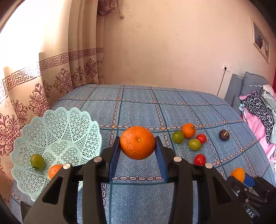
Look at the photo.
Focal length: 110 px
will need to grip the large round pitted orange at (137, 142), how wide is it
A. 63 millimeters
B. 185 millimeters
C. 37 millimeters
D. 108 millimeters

C

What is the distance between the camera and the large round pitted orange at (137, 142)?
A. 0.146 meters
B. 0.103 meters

B

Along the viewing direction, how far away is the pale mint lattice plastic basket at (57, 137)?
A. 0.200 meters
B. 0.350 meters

A

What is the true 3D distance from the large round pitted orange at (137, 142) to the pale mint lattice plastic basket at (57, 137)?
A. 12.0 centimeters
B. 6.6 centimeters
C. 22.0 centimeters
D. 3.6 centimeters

C

